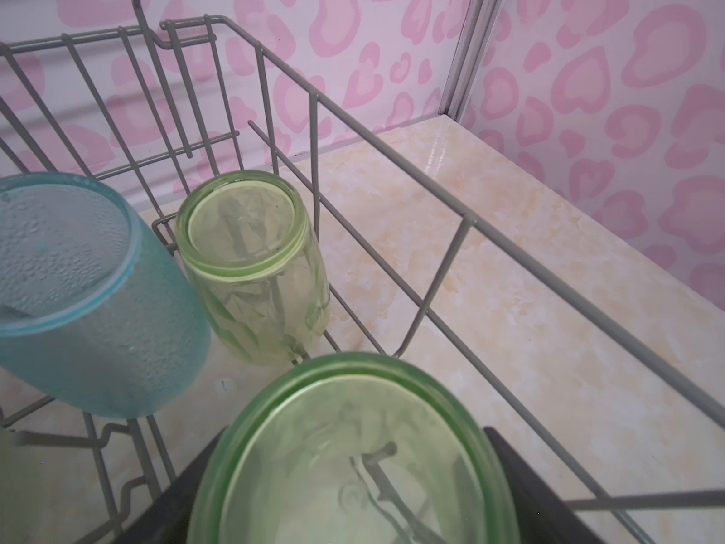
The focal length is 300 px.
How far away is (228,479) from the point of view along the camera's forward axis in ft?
0.209

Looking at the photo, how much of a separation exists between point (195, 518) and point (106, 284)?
0.075 meters

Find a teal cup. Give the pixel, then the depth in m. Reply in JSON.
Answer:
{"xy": [64, 292], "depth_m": 0.096}

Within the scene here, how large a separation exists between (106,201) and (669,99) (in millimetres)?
532

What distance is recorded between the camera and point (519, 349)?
279 millimetres

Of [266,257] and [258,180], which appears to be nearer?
[266,257]

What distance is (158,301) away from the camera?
0.398 ft

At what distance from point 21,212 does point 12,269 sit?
21 mm

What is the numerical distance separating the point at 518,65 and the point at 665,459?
48.0 cm

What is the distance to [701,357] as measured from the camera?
0.298 metres

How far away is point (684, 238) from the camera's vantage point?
388 millimetres

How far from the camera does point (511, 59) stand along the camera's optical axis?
0.466m

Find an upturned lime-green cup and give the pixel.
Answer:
(357, 461)

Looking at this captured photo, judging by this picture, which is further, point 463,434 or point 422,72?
point 422,72

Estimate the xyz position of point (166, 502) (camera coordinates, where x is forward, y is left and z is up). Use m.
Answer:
(0.065, 0.043, -0.047)

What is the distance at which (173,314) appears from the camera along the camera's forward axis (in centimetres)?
13.4

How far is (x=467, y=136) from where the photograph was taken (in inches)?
19.12

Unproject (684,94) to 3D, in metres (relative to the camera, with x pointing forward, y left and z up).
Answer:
(0.344, -0.355, 0.183)

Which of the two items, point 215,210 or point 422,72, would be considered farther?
point 422,72
